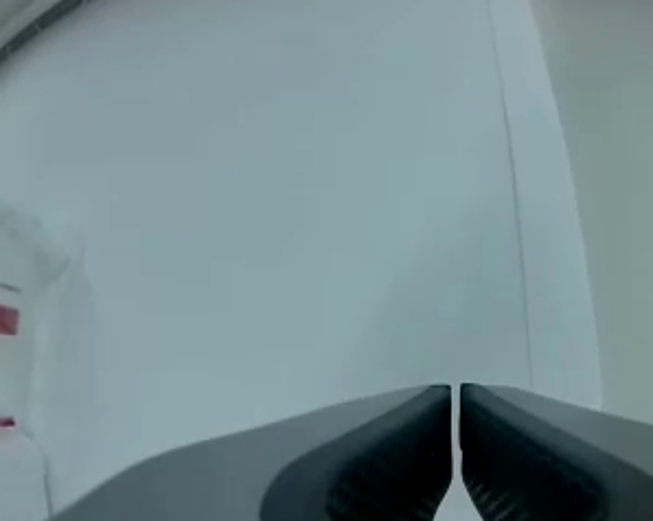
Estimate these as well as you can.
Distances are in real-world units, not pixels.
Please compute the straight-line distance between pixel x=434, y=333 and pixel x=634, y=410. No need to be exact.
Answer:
39 centimetres.
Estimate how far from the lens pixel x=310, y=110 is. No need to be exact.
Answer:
67 centimetres.
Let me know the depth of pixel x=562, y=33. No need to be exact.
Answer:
64 centimetres.
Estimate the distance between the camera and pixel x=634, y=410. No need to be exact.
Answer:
38 centimetres.
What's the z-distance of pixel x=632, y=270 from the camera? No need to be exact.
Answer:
44 centimetres.
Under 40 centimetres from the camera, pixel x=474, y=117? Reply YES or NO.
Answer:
NO.
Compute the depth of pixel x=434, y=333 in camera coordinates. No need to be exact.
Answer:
46 centimetres.
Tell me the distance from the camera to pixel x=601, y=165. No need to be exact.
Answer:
51 centimetres.
